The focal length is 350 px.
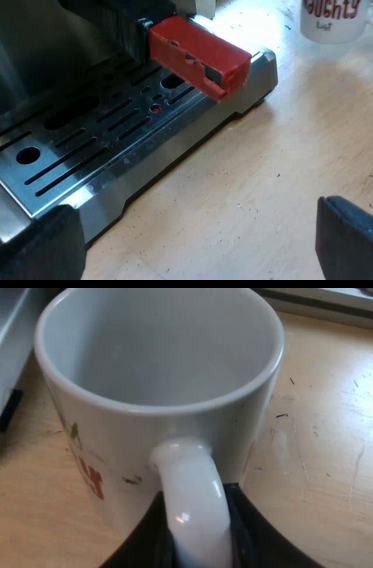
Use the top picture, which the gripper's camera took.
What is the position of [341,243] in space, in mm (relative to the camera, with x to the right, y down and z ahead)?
(42, 27, 101)

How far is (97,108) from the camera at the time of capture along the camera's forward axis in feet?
1.079

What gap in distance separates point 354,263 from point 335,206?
1.7 cm

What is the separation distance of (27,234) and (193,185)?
24.9 centimetres

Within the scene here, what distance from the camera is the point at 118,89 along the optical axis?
1.138 feet

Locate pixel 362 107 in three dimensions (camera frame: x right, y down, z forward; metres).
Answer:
(0.198, -0.048, 0.413)

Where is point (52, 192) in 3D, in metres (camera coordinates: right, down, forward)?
(-0.106, 0.033, 0.271)

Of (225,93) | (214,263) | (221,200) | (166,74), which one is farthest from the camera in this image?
(166,74)

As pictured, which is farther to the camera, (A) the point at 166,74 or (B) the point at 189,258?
(A) the point at 166,74

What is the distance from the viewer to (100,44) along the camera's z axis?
0.366 meters

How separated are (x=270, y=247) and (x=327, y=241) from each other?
197 millimetres

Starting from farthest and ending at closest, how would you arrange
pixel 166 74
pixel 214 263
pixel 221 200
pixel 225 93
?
pixel 166 74 > pixel 221 200 > pixel 214 263 > pixel 225 93

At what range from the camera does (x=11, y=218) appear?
0.256 metres

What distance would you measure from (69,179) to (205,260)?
0.127 metres

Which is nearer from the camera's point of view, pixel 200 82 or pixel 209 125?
pixel 200 82

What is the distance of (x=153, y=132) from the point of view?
1.024 ft

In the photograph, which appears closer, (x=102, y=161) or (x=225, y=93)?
(x=225, y=93)

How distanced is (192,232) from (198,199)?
0.035 m

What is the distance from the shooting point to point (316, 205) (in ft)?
1.091

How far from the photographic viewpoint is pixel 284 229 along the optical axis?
1.016 ft

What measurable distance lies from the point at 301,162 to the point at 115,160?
0.186 meters

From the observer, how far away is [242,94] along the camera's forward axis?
1.215ft

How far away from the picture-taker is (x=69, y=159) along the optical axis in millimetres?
291
